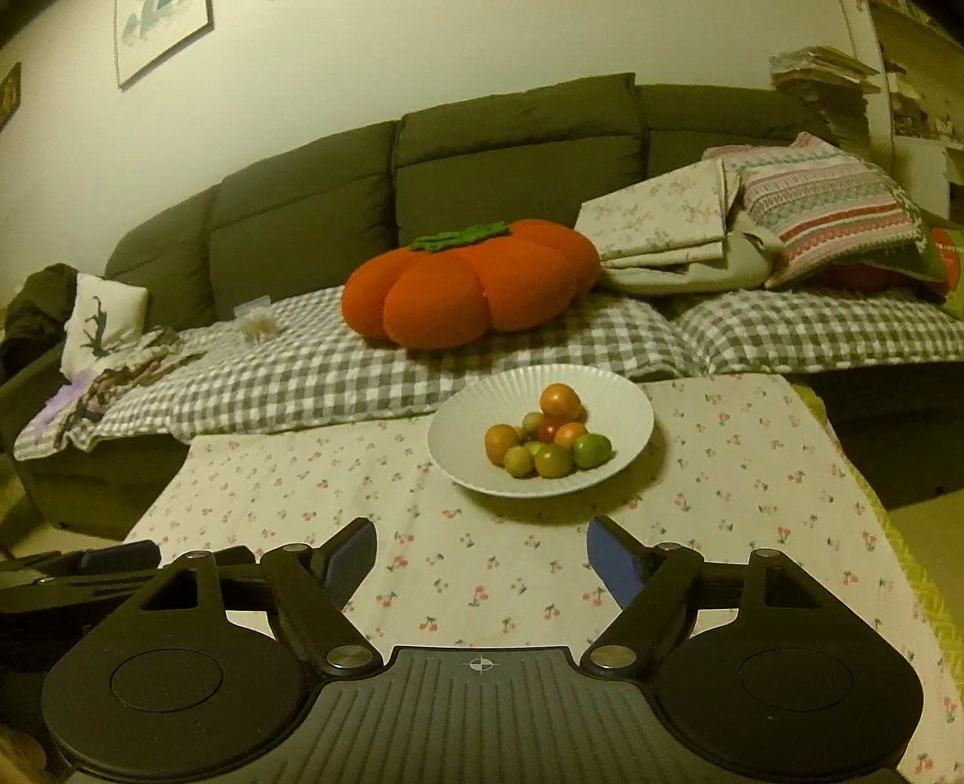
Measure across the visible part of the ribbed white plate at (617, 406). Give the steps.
Actual size ≈ 21.2 cm
Edge pixels: (429, 450), (652, 412)
Apparent size = √((652 - 429)² + (450 - 412)²) = 226 px
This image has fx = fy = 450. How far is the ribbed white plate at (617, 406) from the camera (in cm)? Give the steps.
Depth = focal length × actual size / apparent size = 450 × 21.2 / 226 = 42.2 cm
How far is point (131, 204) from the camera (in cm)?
119.1
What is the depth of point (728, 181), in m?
0.581
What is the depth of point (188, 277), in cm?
108.4
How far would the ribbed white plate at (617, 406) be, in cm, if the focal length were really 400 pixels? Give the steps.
Depth = focal length × actual size / apparent size = 400 × 21.2 / 226 = 37.5 cm
